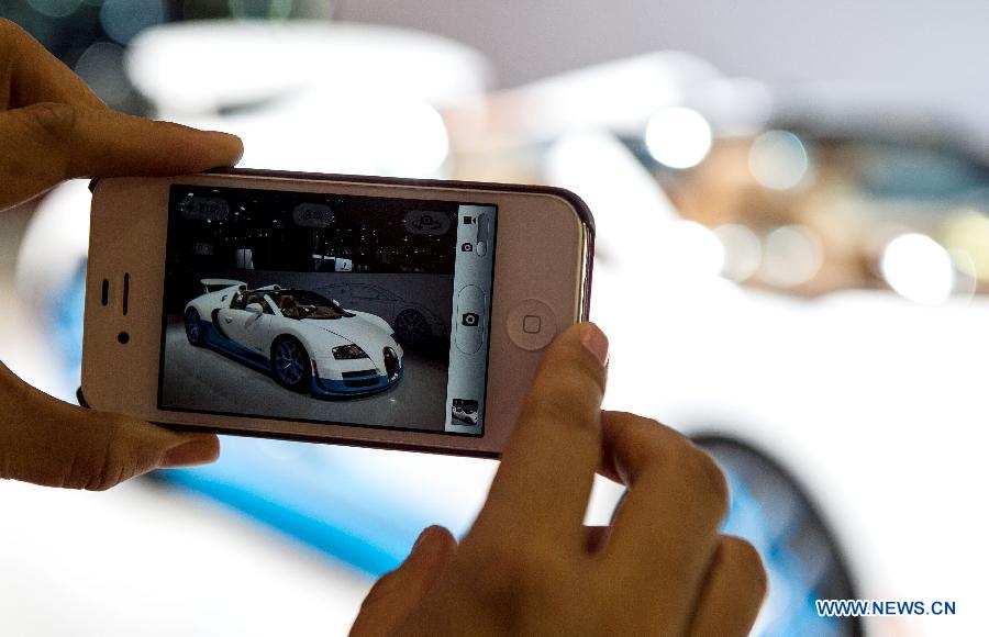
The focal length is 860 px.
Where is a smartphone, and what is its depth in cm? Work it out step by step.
Position in the image: (328, 305)
Edges: (86, 305), (587, 301)
Size in pixels = sqrt((587 - 86)^2 + (305 - 301)^2) = 501 px
Actual size ≈ 11.5 cm
Distance from the camera = focal length * actual size / size in pixels = 860 * 11.5 / 501 = 19.7 cm
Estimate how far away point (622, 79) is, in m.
0.27
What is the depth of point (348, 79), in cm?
27.5
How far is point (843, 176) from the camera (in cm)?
27.2
